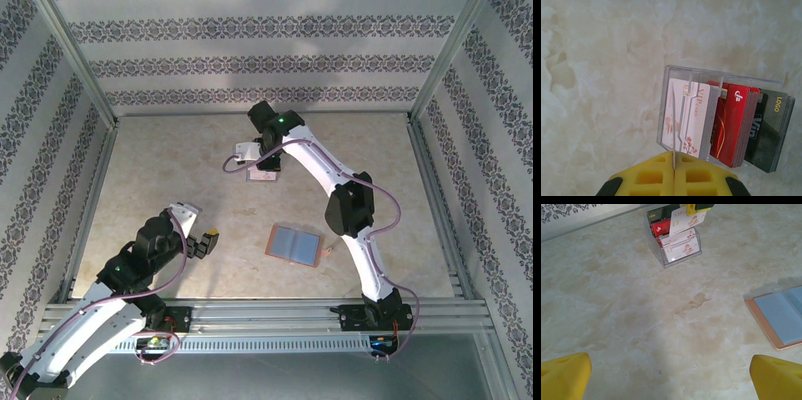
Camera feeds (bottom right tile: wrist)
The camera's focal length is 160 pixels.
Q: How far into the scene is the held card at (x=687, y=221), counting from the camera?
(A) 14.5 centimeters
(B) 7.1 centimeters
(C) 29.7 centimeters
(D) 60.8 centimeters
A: (C)
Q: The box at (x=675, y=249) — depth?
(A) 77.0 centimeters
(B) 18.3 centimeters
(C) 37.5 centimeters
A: (C)
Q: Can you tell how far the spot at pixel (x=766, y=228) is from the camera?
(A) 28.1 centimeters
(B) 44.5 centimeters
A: (B)
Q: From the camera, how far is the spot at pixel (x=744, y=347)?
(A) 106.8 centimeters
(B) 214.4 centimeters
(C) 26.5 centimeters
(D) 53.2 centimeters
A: (C)
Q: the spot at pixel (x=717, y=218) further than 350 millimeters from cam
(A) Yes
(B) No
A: (A)
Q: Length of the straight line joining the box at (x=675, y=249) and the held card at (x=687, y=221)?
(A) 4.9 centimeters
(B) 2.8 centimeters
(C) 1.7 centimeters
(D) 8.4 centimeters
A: (D)
